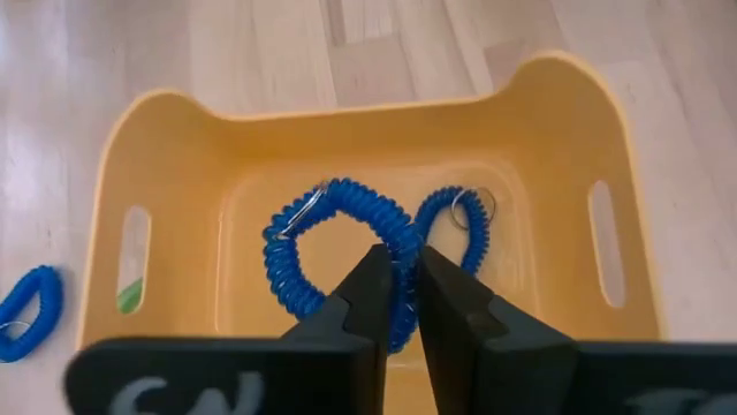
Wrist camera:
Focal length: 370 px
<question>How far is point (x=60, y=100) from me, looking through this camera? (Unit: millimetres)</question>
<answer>It's about 262 mm away.</answer>
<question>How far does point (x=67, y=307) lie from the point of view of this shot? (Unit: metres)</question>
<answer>Estimated at 0.230 m.</answer>
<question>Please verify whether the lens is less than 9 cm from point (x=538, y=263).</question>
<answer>No</answer>
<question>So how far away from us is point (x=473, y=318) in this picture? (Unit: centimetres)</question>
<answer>Roughly 6.5 cm from the viewpoint.</answer>
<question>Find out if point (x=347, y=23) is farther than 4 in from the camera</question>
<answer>Yes</answer>
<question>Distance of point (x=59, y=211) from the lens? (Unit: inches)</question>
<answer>About 9.6 in from the camera.</answer>
